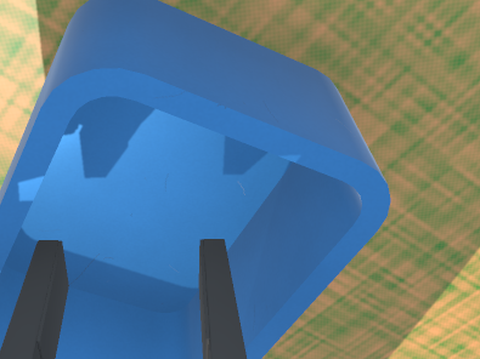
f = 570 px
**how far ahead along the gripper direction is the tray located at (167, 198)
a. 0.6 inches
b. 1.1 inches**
b

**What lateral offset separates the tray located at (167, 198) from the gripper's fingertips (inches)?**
0.3 inches right

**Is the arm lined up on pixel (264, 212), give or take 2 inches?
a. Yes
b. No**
a

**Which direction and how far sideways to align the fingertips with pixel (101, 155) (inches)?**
0.4 inches left

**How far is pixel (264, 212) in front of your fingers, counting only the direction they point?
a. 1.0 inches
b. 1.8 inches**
a

